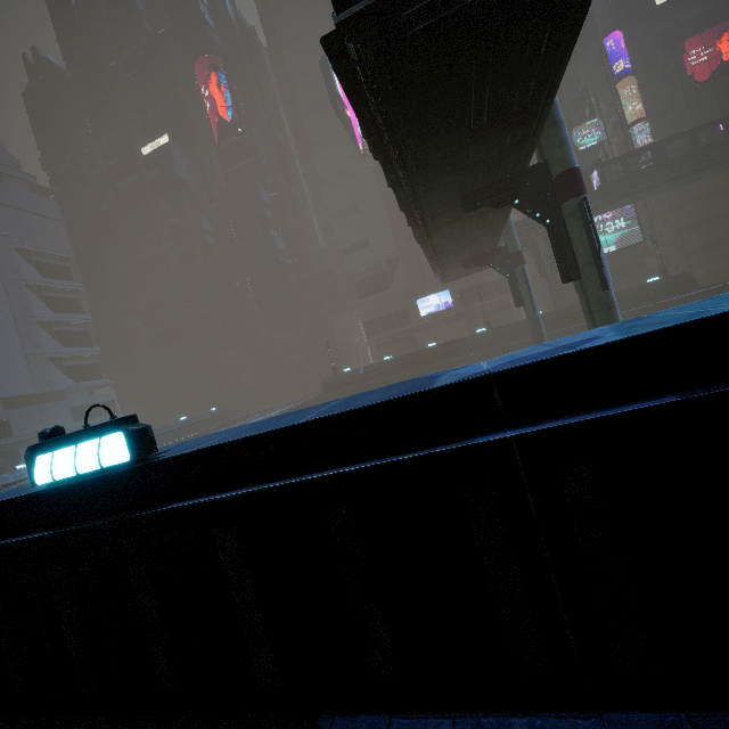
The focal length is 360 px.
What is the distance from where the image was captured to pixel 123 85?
69.4 m

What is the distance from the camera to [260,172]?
6281 cm

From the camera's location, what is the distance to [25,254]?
58781mm

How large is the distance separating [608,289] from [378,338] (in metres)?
47.1

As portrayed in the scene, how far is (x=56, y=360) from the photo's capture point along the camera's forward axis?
58.7m

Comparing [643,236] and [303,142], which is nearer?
[643,236]

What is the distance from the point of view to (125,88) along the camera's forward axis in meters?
69.3

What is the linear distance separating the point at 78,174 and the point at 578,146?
87.2 metres

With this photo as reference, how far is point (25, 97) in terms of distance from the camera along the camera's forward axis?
71.1m

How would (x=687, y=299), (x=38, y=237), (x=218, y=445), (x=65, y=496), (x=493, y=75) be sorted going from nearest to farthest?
(x=218, y=445)
(x=65, y=496)
(x=493, y=75)
(x=687, y=299)
(x=38, y=237)

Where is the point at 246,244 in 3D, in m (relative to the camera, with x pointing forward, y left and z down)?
(62.28, 20.14, -20.53)

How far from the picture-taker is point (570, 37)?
827 cm

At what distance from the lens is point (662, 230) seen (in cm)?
5078

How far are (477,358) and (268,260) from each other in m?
38.2

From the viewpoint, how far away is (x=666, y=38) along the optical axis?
142 ft

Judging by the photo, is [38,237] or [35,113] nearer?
[38,237]

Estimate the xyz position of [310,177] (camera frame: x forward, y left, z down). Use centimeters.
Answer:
(6425, 954, -3303)

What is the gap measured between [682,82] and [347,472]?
63.9 metres

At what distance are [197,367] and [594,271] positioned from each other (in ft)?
226

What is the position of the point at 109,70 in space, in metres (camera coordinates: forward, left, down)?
(69.44, 48.50, -56.09)

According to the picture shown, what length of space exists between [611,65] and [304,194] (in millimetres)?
52206

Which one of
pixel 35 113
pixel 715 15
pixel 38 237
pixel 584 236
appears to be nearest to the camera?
pixel 584 236
